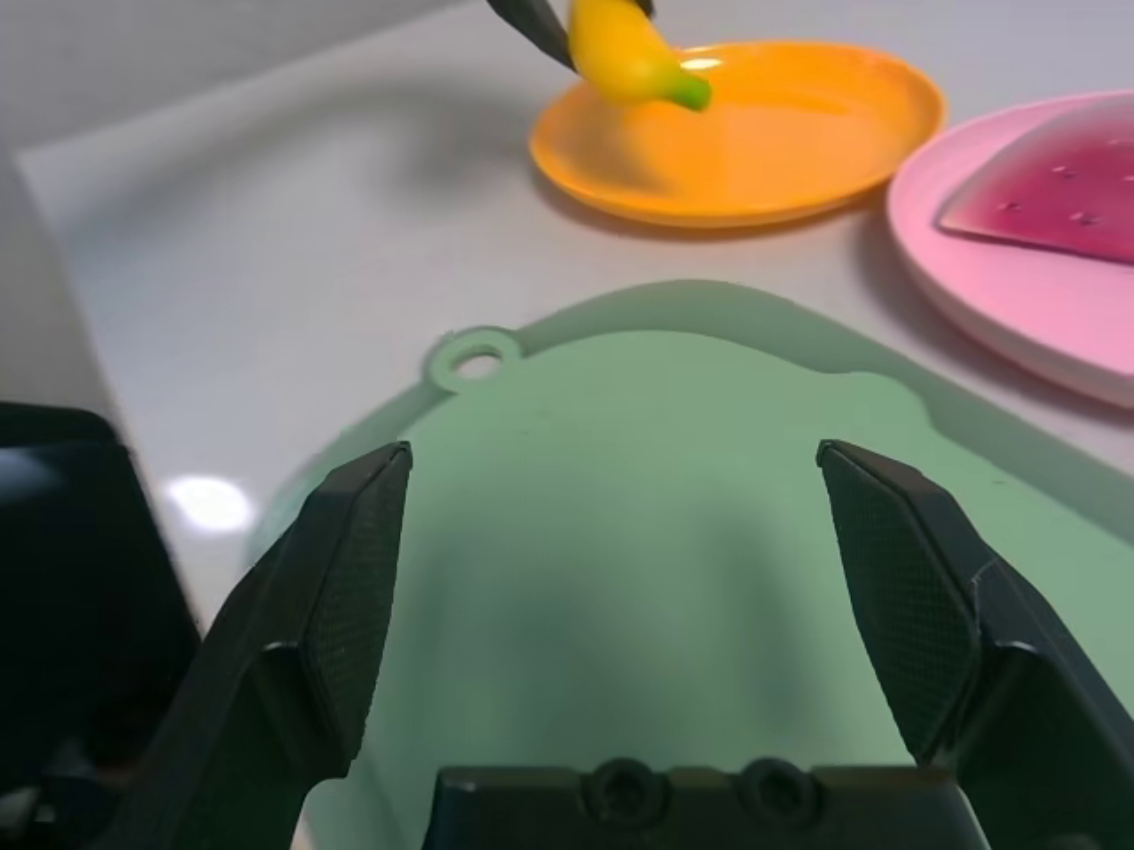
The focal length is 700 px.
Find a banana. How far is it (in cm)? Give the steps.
Position in the image: (621, 54)
Edge pixels: (599, 89), (660, 35)
Size in pixels = sqrt((660 - 599)**2 + (89 - 35)**2) = 81 px
True size ~ 3.3 cm
Distance from the camera = focal length * true size / size in pixels = 700 * 3.3 / 81 = 28.5 cm
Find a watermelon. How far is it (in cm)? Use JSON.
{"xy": [1056, 190], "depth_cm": 25.6}
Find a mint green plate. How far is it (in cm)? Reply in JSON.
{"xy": [621, 576], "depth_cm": 19.0}
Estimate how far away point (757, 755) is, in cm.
15.4
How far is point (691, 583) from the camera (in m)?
0.186
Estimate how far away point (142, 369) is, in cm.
31.1
